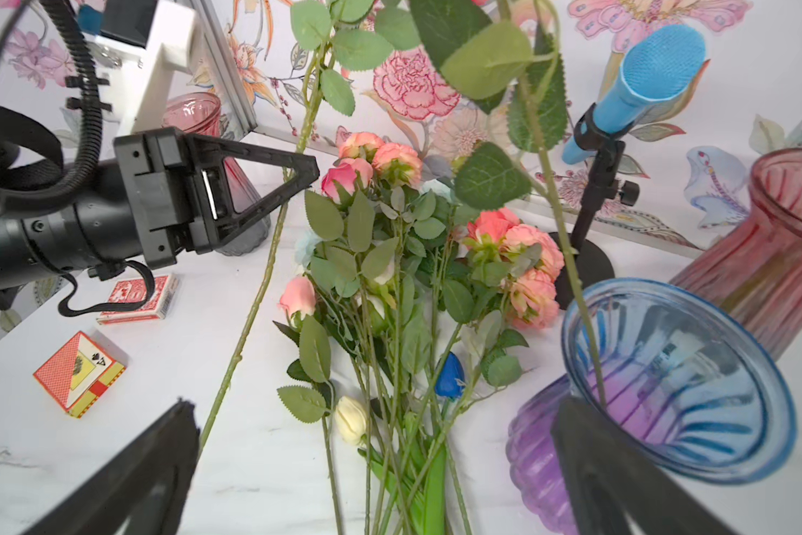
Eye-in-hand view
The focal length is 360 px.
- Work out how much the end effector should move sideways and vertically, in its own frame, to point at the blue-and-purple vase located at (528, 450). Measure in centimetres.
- 12.8 cm right and 20.7 cm down.
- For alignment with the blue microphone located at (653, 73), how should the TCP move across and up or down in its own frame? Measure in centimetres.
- 20.6 cm right and 6.0 cm up.
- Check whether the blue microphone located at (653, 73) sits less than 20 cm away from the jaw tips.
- Nope.
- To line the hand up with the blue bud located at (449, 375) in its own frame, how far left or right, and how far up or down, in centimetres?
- 7.8 cm right and 21.6 cm down.
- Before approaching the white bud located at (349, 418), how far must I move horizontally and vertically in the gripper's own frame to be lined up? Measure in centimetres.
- 2.6 cm left and 24.2 cm down.
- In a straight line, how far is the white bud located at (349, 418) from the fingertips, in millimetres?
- Roughly 304 mm.
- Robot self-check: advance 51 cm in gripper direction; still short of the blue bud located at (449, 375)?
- Nope.
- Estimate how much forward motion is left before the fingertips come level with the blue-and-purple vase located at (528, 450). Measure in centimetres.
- Roughly 13.0 cm.
